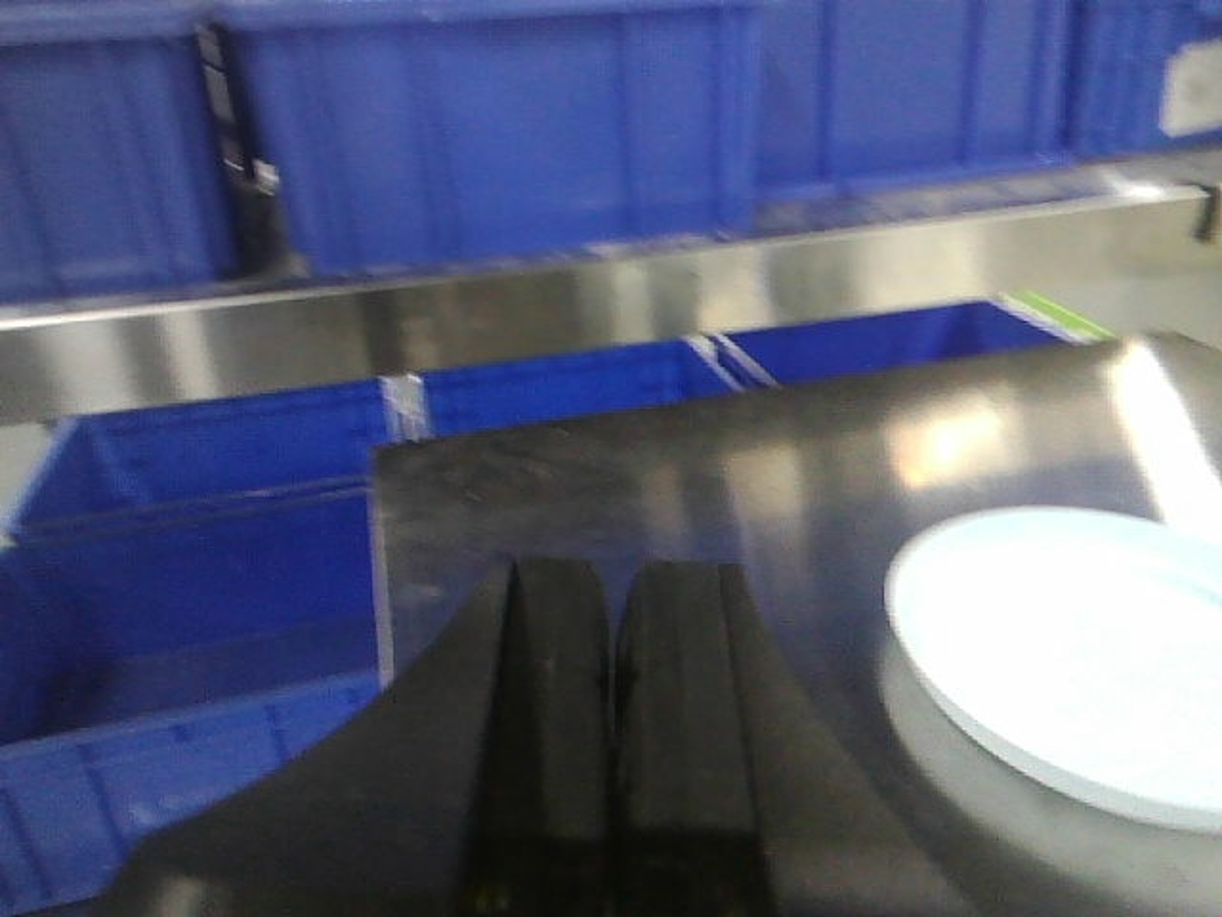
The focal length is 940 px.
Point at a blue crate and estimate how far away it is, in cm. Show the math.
Position in the image: (464, 128)
Edges: (262, 137), (753, 137)
Size in the image = 753 − 262 = 491 px
Physical size ≈ 33.2 cm
Depth = focal length × physical size / size in the image = 940 × 33.2 / 491 = 63.6 cm
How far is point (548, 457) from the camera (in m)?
0.576
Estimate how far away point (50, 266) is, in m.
0.566
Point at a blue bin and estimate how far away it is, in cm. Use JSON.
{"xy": [884, 90], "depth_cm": 78.7}
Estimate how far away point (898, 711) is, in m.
0.373
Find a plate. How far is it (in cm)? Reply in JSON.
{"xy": [1058, 631], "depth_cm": 41.1}
